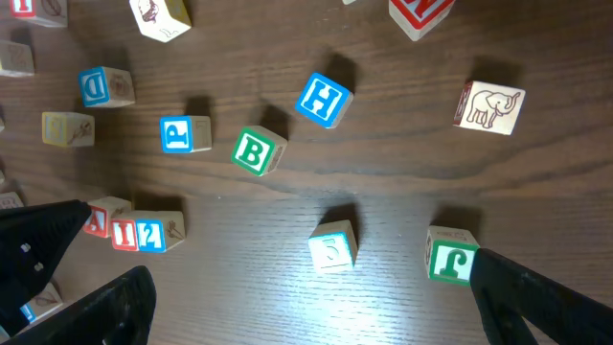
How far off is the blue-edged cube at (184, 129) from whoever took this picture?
25.3 cm

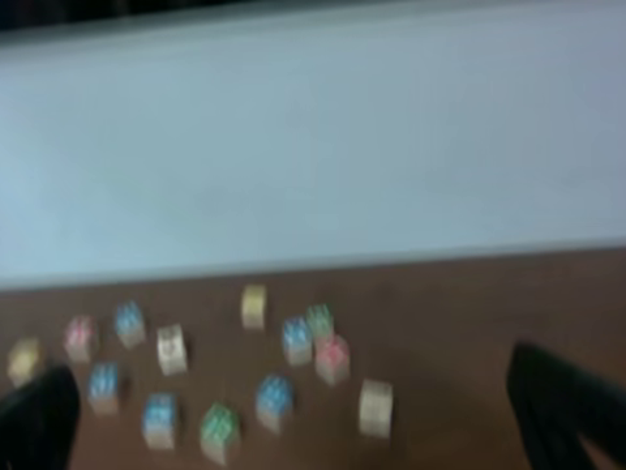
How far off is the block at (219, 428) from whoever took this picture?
42.4 cm

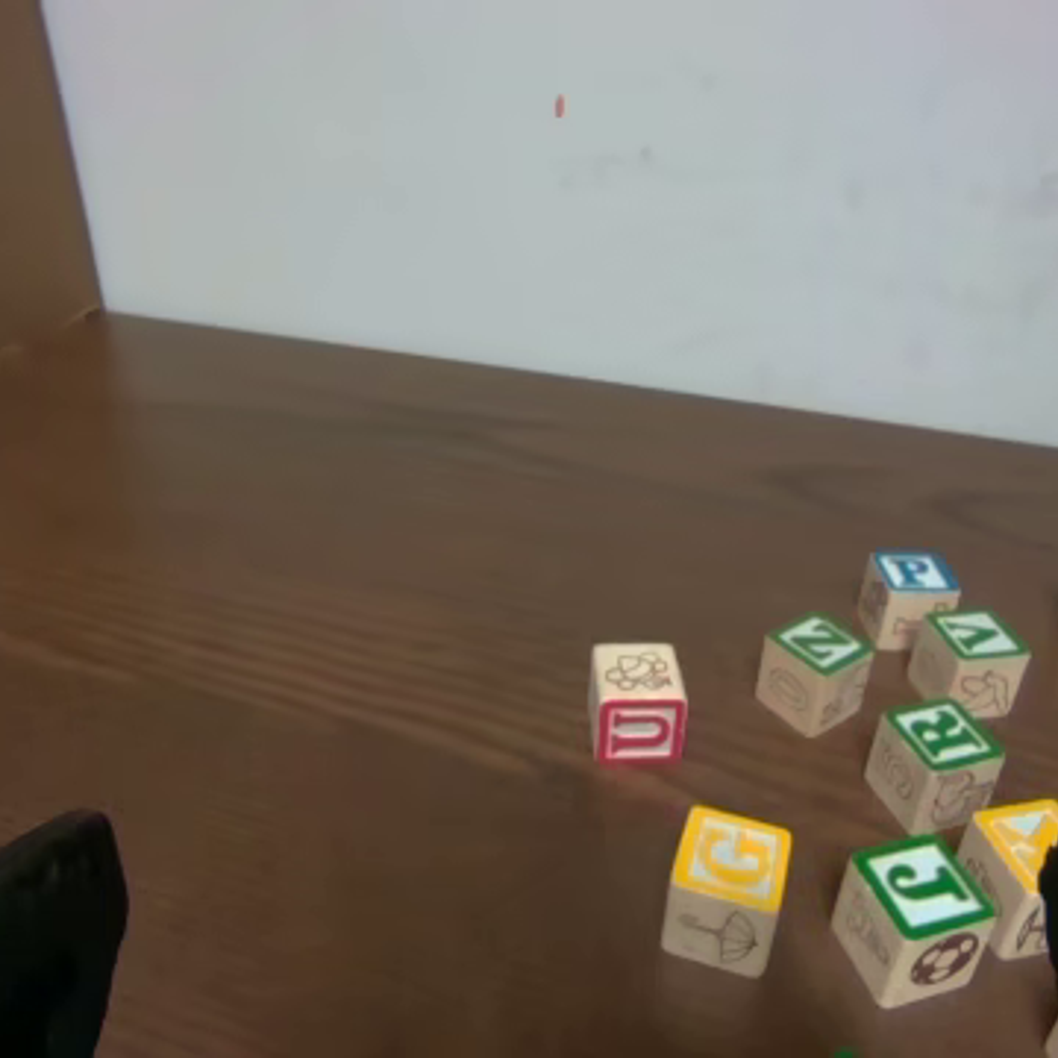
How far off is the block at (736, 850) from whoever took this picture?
26.8 cm

